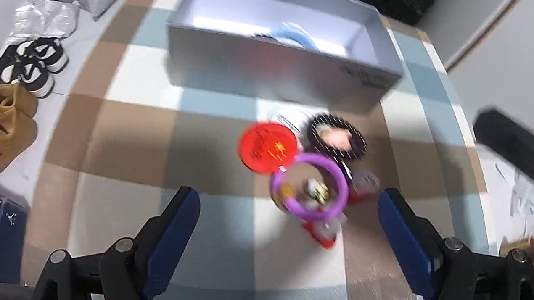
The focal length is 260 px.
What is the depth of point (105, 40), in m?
0.195
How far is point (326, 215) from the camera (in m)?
0.154
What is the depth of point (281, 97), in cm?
21.5
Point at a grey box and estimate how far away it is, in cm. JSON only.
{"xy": [226, 6], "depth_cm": 23.5}
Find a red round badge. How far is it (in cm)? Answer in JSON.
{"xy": [268, 146], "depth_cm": 18.4}
